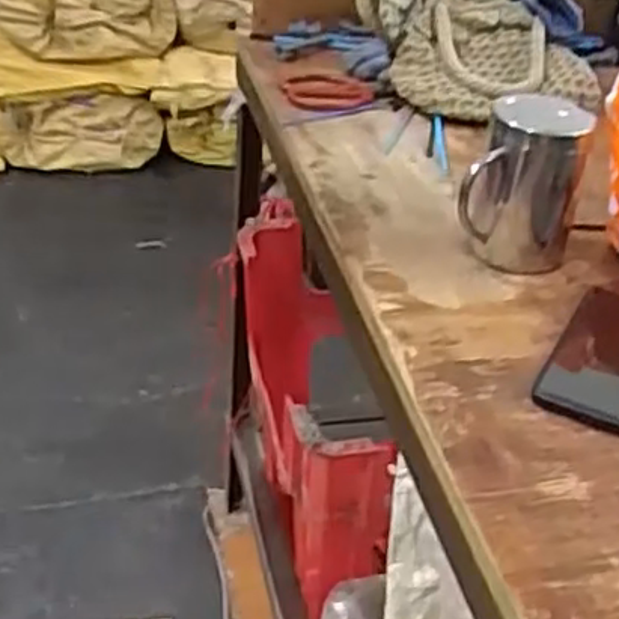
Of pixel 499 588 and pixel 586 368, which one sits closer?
pixel 499 588

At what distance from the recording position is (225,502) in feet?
4.838

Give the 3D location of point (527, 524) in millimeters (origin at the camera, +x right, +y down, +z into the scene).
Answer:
(117, 116, 499)

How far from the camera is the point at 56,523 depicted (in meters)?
1.433

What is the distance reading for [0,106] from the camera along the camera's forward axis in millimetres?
2237

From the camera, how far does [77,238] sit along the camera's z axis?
2.064 meters

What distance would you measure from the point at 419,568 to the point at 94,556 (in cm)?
69.5

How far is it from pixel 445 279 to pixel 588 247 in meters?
0.139

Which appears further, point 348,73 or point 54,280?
point 54,280

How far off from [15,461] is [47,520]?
0.447 feet

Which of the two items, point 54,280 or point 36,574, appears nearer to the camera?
point 36,574

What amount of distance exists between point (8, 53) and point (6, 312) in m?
0.658

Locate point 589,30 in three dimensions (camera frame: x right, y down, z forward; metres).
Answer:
(0.348, -0.346, 1.159)

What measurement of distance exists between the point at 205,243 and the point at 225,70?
446 millimetres

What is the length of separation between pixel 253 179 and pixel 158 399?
64.9 cm

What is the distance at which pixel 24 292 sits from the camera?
74.28 inches

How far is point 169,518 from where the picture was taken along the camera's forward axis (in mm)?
1460

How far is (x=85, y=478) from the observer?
4.951ft

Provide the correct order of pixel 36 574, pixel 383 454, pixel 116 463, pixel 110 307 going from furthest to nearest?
pixel 110 307 > pixel 116 463 > pixel 36 574 > pixel 383 454

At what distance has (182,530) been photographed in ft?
4.737

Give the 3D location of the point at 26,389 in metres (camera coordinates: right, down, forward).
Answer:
(-0.478, 0.136, 1.657)

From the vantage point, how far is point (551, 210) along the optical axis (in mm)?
734

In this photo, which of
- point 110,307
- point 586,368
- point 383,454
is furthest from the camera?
point 110,307
